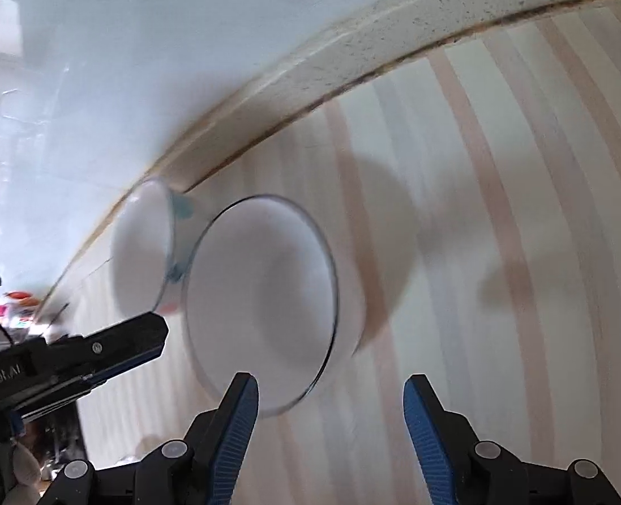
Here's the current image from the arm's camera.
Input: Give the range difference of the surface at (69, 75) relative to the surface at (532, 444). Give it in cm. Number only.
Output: 2.5
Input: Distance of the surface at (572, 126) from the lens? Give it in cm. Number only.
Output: 14.1
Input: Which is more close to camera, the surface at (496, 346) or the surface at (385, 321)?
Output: surface at (496, 346)
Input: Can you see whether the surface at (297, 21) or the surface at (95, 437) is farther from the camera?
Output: surface at (95, 437)
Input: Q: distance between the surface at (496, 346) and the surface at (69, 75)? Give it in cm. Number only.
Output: 29.4
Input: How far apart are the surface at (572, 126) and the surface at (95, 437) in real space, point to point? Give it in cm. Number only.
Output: 73.1
